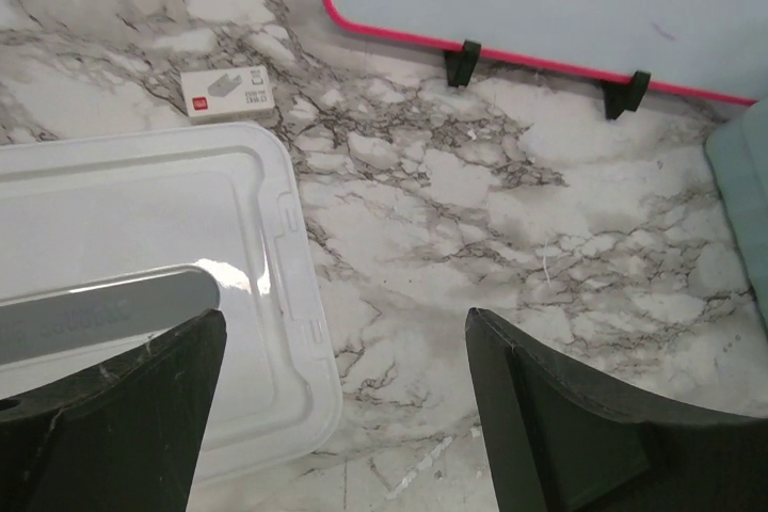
Operator: From the white lid @ column 53, row 218, is the gripper toward the right or left edge of the image?
Robot: right
Operator: If the teal bin @ column 763, row 146 stays put, which way does the white lid @ column 53, row 218 go to reach it, right or left?
Robot: right
Operator: Hey, if I nudge the gripper 80 millimetres forward, are the fingertips going to end up short of the white lid @ column 53, row 218? Reply YES or NO.
Robot: YES
